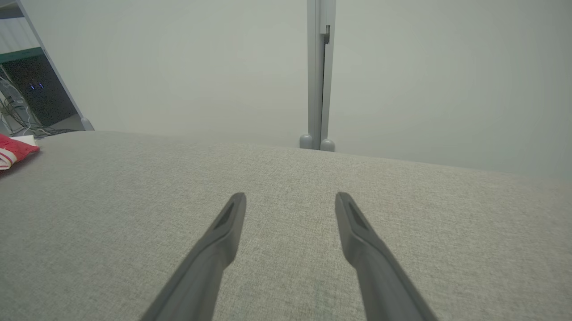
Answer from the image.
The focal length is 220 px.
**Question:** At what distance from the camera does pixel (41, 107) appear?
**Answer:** 137.8 cm

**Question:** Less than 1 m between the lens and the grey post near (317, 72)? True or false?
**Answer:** true

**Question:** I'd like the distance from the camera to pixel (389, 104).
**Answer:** 51.2 cm

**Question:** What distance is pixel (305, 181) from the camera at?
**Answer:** 24.7 cm

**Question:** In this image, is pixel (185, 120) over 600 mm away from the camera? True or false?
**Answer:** true

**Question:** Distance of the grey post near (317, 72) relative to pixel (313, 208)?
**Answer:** 44.3 cm

